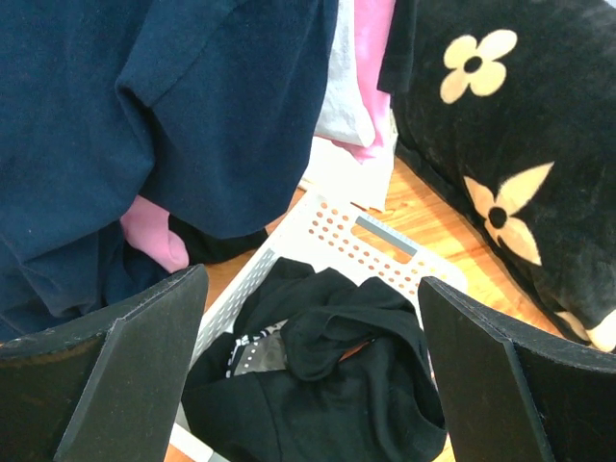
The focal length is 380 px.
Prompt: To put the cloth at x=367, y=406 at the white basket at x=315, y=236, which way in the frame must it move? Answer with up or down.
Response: Up

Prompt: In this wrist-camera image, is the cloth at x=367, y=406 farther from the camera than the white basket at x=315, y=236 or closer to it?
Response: Closer

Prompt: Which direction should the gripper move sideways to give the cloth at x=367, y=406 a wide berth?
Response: Left

